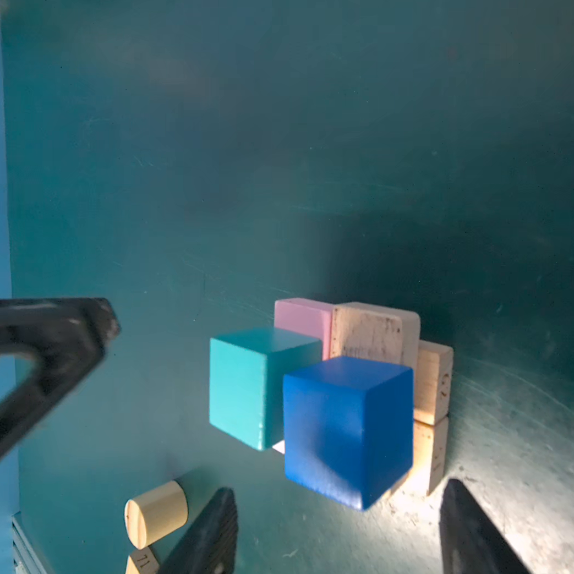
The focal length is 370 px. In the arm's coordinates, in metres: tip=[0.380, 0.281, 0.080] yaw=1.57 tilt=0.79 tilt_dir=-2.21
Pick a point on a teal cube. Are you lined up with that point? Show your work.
Teal cube: pixel (253, 357)
Going straight down, the gripper lands at: (339, 495)
Error right in the image ≈ -0.033 m
Error up in the image ≈ 0.031 m
Image right, in the arm's axes = (cos(yaw), sin(yaw)) = (cos(1.57), sin(1.57)) = (0.001, 1.000)
Image up, in the arm's axes = (-sin(yaw), cos(yaw)) = (-1.000, 0.001)
Move = error right × image right + error up × image up = -0.033 × (0.001, 1.000) + 0.031 × (-1.000, 0.001) = (-0.031, -0.033) m
Target = tip + move = (0.380, 0.281) + (-0.031, -0.033) = (0.349, 0.248) m
Length of the move = √((-0.031)² + (-0.033)²) = 0.045 m
Lined up (within 0.02 m)? 0.045 ≥ 0.02, so no
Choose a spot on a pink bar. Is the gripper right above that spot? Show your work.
Pink bar: pixel (304, 316)
Going straight down, the gripper lands at: (339, 495)
Error right in the image ≈ -0.037 m
Error up in the image ≈ 0.042 m
Image right, in the arm's axes = (cos(yaw), sin(yaw)) = (cos(1.57), sin(1.57)) = (0.001, 1.000)
Image up, in the arm's axes = (-sin(yaw), cos(yaw)) = (-1.000, 0.001)
Move = error right × image right + error up × image up = -0.037 × (0.001, 1.000) + 0.042 × (-1.000, 0.001) = (-0.042, -0.037) m
Target = tip + move = (0.380, 0.281) + (-0.042, -0.037) = (0.338, 0.244) m
Length of the move = √((-0.042)² + (-0.037)²) = 0.056 m
Lined up (within 0.02 m)? 0.056 ≥ 0.02, so no
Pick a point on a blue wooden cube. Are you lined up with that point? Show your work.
Blue wooden cube: pixel (348, 399)
Going straight down, the gripper lands at: (339, 495)
Error right in the image ≈ 0.003 m
Error up in the image ≈ 0.025 m
Image right, in the arm's axes = (cos(yaw), sin(yaw)) = (cos(1.57), sin(1.57)) = (0.001, 1.000)
Image up, in the arm's axes = (-sin(yaw), cos(yaw)) = (-1.000, 0.001)
Move = error right × image right + error up × image up = 0.003 × (0.001, 1.000) + 0.025 × (-1.000, 0.001) = (-0.025, 0.003) m
Target = tip + move = (0.380, 0.281) + (-0.025, 0.003) = (0.355, 0.284) m
Length of the move = √((-0.025)² + 0.003²) = 0.025 m
Lined up (within 0.02 m)? 0.025 ≥ 0.02, so no
